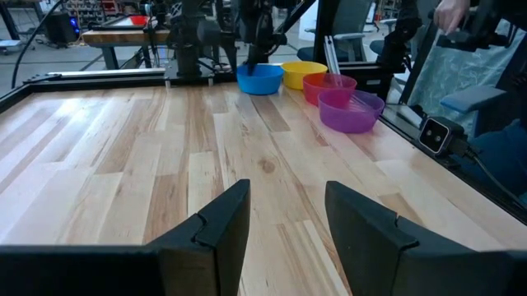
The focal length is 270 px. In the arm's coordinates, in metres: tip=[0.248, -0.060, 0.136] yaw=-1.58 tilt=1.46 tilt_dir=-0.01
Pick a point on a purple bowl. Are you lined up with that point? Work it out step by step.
Purple bowl: pixel (357, 115)
Where the gripper would land if lowered straight down: below the image
Offset right in the image ≈ 0.146 m
Offset up in the image ≈ 0.340 m
Image right, in the arm's axes = (cos(yaw), sin(yaw)) = (cos(-1.58), sin(-1.58)) = (-0.009, -1.000)
Image up, in the arm's axes = (-sin(yaw), cos(yaw)) = (1.000, -0.009)
Move = offset right × image right + offset up × image up = 0.146 × (-0.009, -1.000) + 0.340 × (1.000, -0.009) = (0.339, -0.149) m
New position = tip + move = (0.248, -0.060) + (0.339, -0.149) = (0.587, -0.209) m
Distance to move = √(0.339² + (-0.149)²) = 0.370 m
Lined up (within 0.02 m)? 0.370 ≥ 0.02, so no
